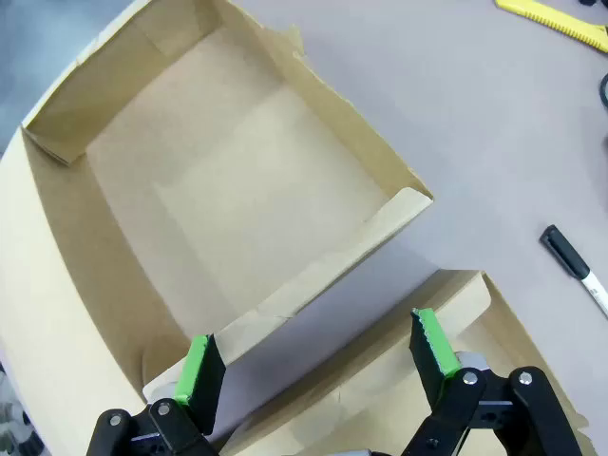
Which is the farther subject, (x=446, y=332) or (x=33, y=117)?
(x=33, y=117)

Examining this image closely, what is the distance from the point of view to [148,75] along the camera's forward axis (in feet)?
0.858

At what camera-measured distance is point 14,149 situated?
19.2cm

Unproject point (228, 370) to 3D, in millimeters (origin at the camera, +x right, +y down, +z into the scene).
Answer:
(-57, 104, 243)

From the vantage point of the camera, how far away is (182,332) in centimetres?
24.7

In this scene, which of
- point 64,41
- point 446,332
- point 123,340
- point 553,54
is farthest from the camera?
point 64,41

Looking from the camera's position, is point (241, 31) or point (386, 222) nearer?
point (386, 222)

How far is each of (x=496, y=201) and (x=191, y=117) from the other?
24.7 centimetres

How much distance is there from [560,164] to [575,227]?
0.052 m

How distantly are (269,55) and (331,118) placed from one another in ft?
0.243

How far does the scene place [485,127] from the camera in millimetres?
232

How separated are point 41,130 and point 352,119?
238 millimetres

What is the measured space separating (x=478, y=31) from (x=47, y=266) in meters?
0.382

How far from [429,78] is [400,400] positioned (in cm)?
24.4

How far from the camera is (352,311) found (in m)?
0.235

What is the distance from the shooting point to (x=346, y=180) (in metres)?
0.241

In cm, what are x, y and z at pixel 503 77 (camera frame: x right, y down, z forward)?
(16.6, -12.9, 23.2)

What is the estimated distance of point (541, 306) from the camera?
21.5 cm

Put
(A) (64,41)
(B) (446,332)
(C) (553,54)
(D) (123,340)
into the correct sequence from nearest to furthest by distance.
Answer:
1. (B) (446,332)
2. (D) (123,340)
3. (C) (553,54)
4. (A) (64,41)

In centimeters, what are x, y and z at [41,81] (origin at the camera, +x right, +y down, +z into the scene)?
(-32.6, -18.9, 30.9)

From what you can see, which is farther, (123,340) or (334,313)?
(334,313)

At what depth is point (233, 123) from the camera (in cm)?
25.7

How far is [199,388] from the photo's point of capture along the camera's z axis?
0.106 m
